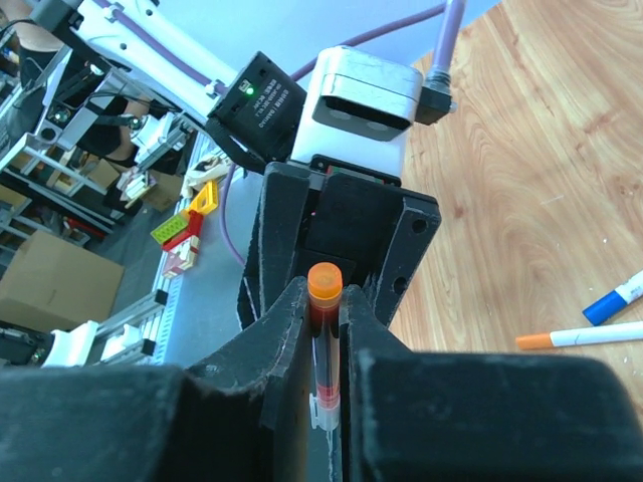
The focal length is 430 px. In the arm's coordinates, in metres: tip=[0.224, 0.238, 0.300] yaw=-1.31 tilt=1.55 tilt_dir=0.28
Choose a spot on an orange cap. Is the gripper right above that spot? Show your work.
Orange cap: pixel (324, 273)
Going straight down, the gripper lands at: (559, 446)
Gap right in the picture ≈ 0.013 m (measured in the arm's xy plane; from this camera angle, the point appears left of the landing spot)
Gap up in the picture ≈ -0.009 m (measured in the arm's xy plane; from this camera angle, the point appears above the landing spot)
Picture right, in the arm's axes = (cos(yaw), sin(yaw)) = (cos(-1.31), sin(-1.31)) = (0.258, -0.966)
Picture up, in the arm's axes = (-sin(yaw), cos(yaw)) = (0.966, 0.258)
Move = gap right × picture right + gap up × picture up = 0.013 × (0.258, -0.966) + (-0.009) × (0.966, 0.258) = (-0.005, -0.015) m
Target = tip + move = (0.224, 0.238) + (-0.005, -0.015) = (0.219, 0.223) m
Length of the move = √((-0.005)² + (-0.015)²) = 0.016 m
Lined up (within 0.02 m)? 0.016 < 0.02, so yes
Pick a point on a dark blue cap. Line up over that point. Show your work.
Dark blue cap: pixel (611, 303)
Going straight down, the gripper lands at: (559, 446)
Gap right in the picture ≈ 0.072 m
Gap up in the picture ≈ 0.094 m
Picture right, in the arm's axes = (cos(yaw), sin(yaw)) = (cos(-1.31), sin(-1.31)) = (0.258, -0.966)
Picture up, in the arm's axes = (-sin(yaw), cos(yaw)) = (0.966, 0.258)
Move = gap right × picture right + gap up × picture up = 0.072 × (0.258, -0.966) + 0.094 × (0.966, 0.258) = (0.109, -0.045) m
Target = tip + move = (0.224, 0.238) + (0.109, -0.045) = (0.333, 0.193) m
Length of the move = √(0.109² + (-0.045)²) = 0.118 m
Already lined up (within 0.02 m)? 0.118 ≥ 0.02, so no
